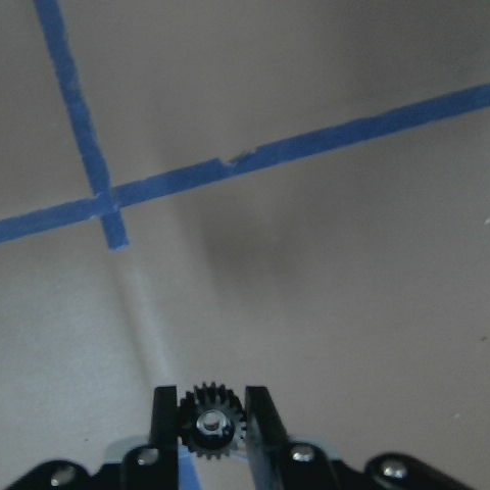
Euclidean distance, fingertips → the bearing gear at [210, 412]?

1 cm

